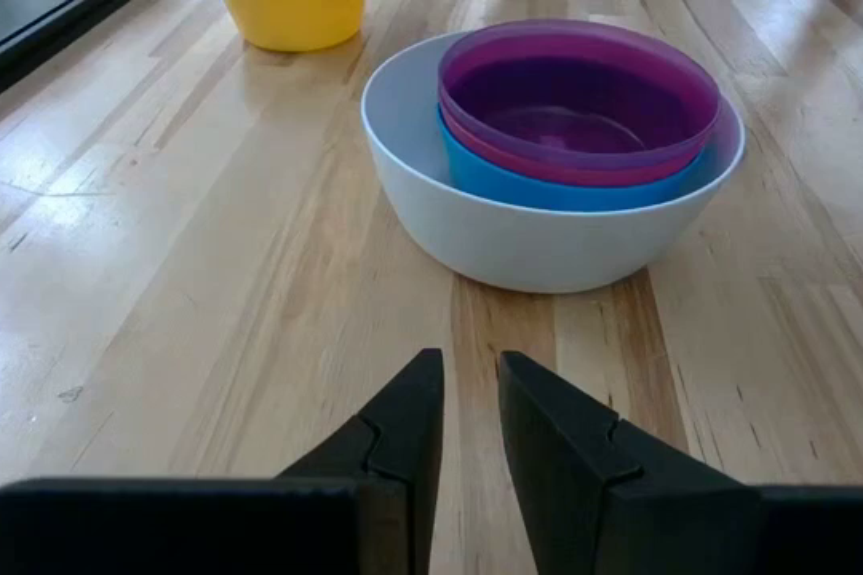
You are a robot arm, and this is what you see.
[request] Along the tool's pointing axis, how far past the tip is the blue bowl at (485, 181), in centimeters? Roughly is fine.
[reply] The blue bowl at (485, 181): 11 cm.
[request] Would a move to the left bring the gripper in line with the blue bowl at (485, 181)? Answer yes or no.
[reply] No.
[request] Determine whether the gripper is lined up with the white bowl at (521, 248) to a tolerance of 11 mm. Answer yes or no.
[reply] No.
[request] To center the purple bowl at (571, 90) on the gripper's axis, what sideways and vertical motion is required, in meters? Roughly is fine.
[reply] The gripper should go 0.07 m right and 0.06 m up.
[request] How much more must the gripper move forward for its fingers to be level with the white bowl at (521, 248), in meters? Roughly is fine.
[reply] Roughly 0.09 m ahead of the tips.
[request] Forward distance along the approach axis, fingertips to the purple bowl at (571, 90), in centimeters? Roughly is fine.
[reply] 20 cm ahead.
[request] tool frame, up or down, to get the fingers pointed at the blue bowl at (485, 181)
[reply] To aim directly at the blue bowl at (485, 181), the end effector must shift, in its own frame, up.
